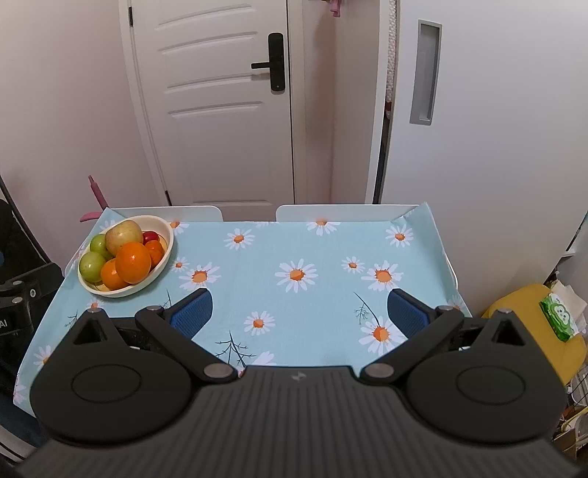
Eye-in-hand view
[request] Which has the larger depth value, the point at (151, 130) or the point at (278, 348)?
[reply] The point at (151, 130).
[request] Estimate the camera's range to the point at (206, 35).
[reply] Around 972 mm.
[request] What's the depth to the point at (509, 275)?
[reply] Around 745 mm.
[request] please estimate depth for the point at (356, 364)
[reply] Around 296 mm.
[request] Let me know whether the point at (448, 60) is farther from the camera than 200 mm.
[reply] Yes.
[request] What distance is there between the point at (278, 348) and the point at (356, 364)?
[reply] Around 99 mm.
[request] Tell me the distance between the camera and the point at (222, 99).
[reply] Around 1174 mm.
[request] Estimate the real-world distance between the point at (151, 130) and the point at (509, 275).
[reply] Around 1750 mm.
